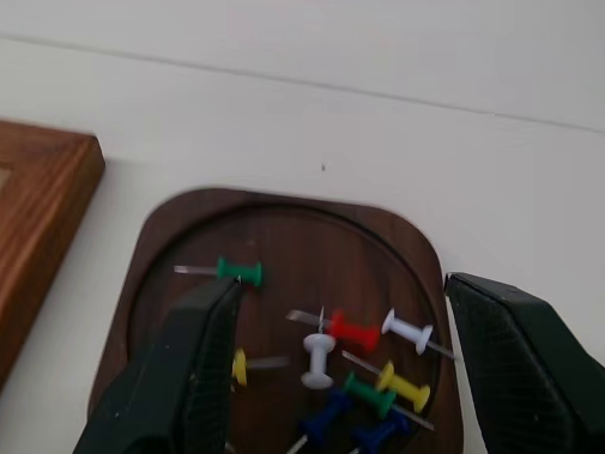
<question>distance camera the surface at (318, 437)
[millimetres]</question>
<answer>Roughly 118 mm.</answer>
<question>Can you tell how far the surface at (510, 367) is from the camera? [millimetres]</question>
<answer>Maybe 71 mm.</answer>
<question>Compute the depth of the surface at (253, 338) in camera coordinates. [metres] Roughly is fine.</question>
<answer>It's about 0.14 m away.</answer>
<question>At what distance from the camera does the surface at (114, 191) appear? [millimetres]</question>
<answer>Approximately 165 mm.</answer>
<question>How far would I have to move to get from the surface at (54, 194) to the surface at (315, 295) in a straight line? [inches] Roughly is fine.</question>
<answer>That's roughly 3 in.</answer>
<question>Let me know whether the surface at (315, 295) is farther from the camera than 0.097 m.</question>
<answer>yes</answer>
